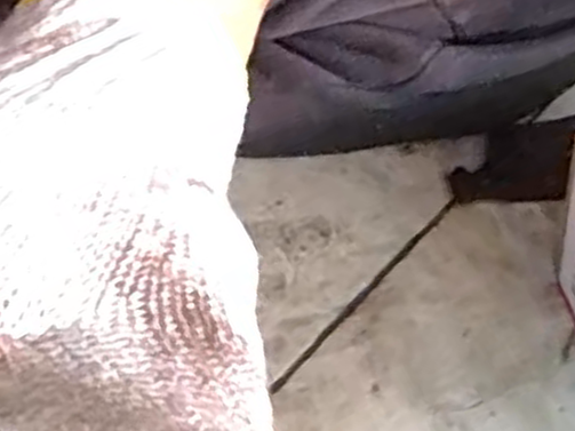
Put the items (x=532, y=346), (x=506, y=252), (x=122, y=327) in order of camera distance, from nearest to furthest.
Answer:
(x=122, y=327) → (x=532, y=346) → (x=506, y=252)

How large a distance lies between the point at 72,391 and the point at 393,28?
0.208m

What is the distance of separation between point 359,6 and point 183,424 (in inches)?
7.90

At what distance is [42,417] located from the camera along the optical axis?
12.4 centimetres

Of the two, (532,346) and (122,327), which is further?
(532,346)

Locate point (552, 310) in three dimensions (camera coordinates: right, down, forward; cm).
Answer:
(10.3, 3.7, 32.7)

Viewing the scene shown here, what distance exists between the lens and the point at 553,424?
296 millimetres

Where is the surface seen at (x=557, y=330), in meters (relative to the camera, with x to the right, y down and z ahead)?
(0.103, 0.045, 0.321)

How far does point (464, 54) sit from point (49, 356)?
0.687 feet

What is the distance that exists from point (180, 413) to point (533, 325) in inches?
9.05

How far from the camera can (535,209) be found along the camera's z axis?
0.359 m

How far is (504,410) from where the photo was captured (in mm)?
302

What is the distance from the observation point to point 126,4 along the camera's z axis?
0.175 meters

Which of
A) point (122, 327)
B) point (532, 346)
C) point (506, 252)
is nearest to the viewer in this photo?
point (122, 327)

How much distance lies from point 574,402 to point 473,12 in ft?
0.475

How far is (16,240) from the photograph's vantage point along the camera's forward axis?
128mm

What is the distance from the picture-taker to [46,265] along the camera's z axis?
128 millimetres

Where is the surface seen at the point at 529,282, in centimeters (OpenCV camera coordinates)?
(9.7, 2.7, 33.7)

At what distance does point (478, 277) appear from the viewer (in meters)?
0.343

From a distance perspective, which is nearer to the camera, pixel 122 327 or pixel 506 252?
pixel 122 327

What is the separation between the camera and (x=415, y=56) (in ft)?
0.976

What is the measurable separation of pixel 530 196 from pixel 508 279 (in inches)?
1.84
